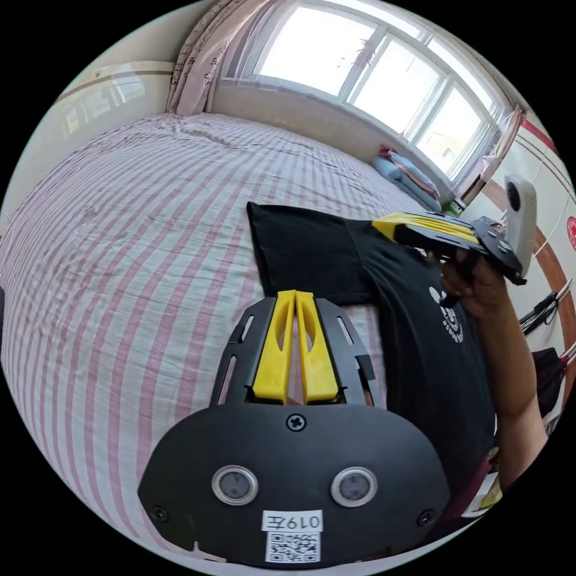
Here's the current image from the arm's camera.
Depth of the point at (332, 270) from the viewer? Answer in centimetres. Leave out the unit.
25.8
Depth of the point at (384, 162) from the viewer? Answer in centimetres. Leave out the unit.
103.9
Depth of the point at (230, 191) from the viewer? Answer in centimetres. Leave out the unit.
29.0
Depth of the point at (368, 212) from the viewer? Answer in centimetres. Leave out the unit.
45.5
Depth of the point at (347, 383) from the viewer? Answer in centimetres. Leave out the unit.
6.2
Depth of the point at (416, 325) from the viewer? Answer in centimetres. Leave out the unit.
24.7
